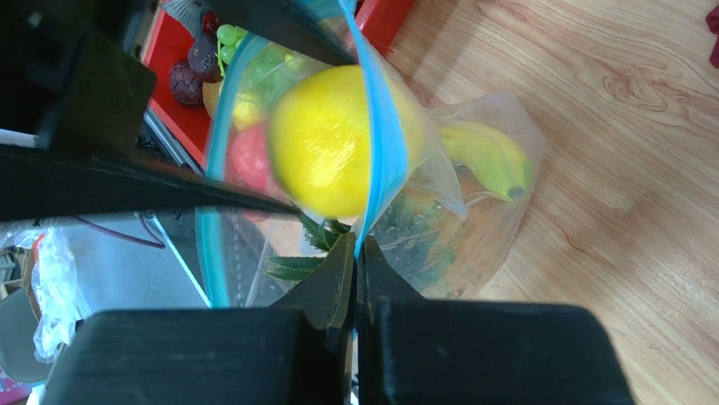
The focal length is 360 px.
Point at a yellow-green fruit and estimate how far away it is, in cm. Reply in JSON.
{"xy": [318, 128], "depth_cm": 14.6}
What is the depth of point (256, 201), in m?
0.15
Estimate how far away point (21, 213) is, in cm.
9.0
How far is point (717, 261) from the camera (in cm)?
24.9
